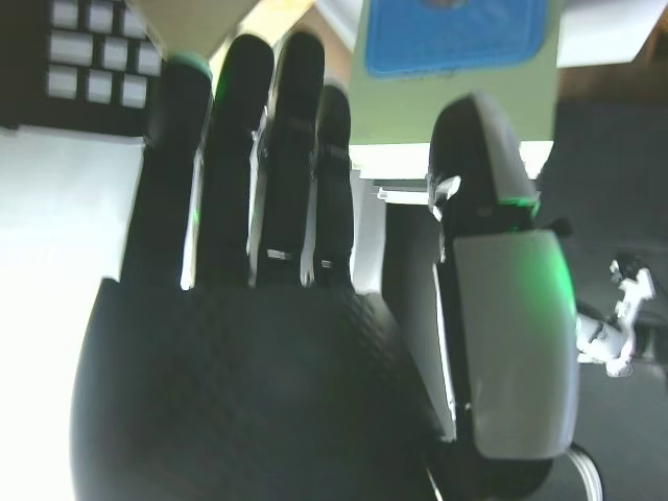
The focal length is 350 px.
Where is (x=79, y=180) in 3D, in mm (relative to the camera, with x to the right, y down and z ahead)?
(-208, -75, 267)

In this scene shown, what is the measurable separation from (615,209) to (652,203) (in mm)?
70

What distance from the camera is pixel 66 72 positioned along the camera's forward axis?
198 mm

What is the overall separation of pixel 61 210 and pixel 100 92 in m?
0.108

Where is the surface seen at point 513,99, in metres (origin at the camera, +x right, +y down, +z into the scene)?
(0.125, -0.131, 0.255)

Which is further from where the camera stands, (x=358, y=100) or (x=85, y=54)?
(x=358, y=100)

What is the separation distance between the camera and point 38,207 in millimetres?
245

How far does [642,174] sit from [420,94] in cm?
70.0

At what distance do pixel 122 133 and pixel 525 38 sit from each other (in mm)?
289

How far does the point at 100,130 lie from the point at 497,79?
27.8cm

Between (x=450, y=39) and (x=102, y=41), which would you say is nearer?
(x=102, y=41)

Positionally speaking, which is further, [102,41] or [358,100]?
[358,100]

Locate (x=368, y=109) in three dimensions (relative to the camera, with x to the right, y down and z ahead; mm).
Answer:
(21, -145, 303)

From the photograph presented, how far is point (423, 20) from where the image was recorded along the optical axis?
0.282 metres

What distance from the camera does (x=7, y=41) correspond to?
18.1 cm

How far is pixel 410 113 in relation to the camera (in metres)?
0.289

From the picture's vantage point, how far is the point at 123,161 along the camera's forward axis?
29.7 centimetres

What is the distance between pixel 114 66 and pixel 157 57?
2.5 centimetres

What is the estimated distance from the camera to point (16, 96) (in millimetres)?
190

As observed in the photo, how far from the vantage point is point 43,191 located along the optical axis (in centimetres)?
24.5

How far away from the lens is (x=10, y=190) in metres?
0.227
